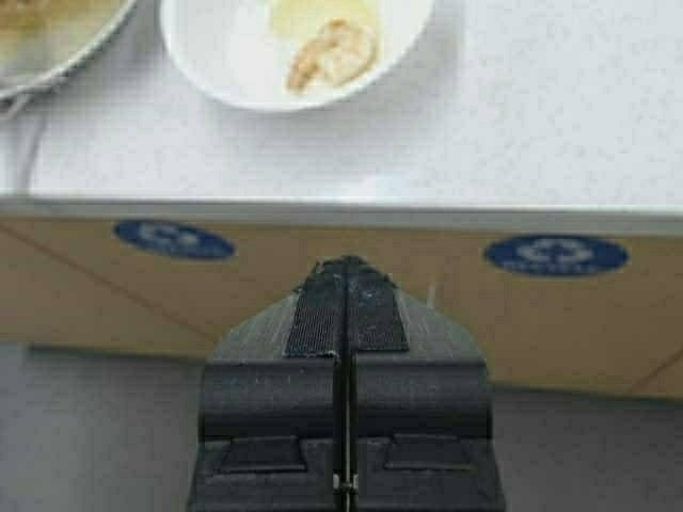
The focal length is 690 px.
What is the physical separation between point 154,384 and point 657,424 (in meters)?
0.89

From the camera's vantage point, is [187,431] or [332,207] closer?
[332,207]

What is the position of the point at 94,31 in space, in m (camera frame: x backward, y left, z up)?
(-0.439, 0.177, 0.135)

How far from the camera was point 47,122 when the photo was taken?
17.15 inches

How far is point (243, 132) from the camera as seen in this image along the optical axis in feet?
1.33

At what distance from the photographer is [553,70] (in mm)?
373

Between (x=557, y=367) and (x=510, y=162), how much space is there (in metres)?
0.58

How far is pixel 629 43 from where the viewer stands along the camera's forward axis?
1.211 feet

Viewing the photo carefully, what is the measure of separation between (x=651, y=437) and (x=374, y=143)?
0.90 metres

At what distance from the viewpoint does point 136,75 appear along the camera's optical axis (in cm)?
43.1

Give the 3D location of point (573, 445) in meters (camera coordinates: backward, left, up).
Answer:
(-1.101, -0.326, -0.330)

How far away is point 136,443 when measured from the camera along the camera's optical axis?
1.27 m

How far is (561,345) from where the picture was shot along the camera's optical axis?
751 mm

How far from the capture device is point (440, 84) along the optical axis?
0.39 m

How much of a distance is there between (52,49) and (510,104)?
0.29 metres

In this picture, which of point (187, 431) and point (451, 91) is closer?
point (451, 91)

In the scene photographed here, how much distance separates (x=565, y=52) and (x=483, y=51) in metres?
0.04

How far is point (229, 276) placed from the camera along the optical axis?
0.63 m

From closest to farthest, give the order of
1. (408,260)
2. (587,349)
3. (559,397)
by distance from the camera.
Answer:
(408,260), (587,349), (559,397)

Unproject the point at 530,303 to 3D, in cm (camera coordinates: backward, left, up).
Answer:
(-60.3, -14.1, -5.5)

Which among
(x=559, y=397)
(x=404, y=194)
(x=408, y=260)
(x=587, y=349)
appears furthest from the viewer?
(x=559, y=397)

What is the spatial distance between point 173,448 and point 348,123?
40.63 inches
